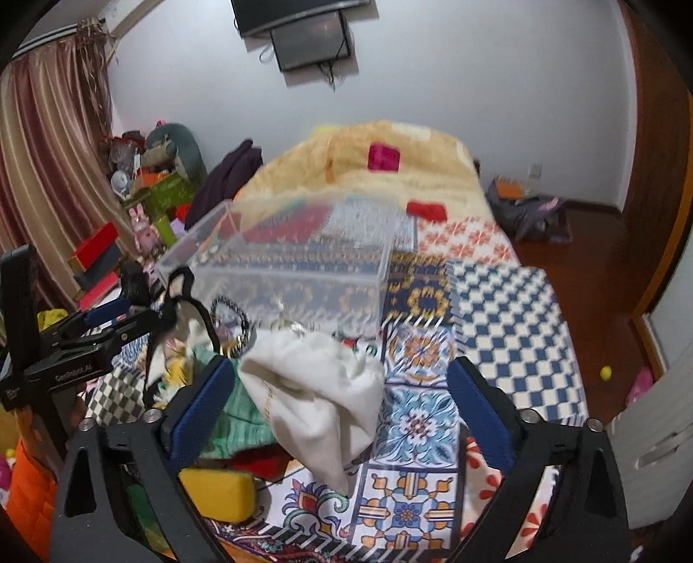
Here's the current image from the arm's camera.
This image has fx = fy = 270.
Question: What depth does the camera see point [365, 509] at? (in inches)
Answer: The depth is 5.1 in.

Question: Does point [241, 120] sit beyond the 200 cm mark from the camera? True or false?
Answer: false

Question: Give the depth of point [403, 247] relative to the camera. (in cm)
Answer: Point [403, 247] sits about 41.3 cm away.

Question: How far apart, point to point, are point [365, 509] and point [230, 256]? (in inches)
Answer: Just about 14.2 in.

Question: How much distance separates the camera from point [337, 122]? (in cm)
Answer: Point [337, 122] sits about 134.1 cm away.

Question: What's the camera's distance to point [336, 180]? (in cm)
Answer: 67.5 cm or so.

